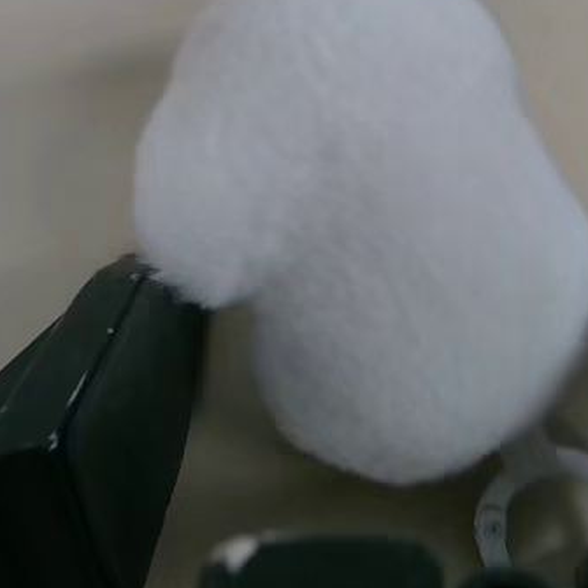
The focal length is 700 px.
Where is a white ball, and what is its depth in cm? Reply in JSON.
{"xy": [372, 211], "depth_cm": 7.9}
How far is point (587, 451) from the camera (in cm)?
10.1
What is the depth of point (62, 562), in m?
0.061
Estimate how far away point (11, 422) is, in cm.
6.0
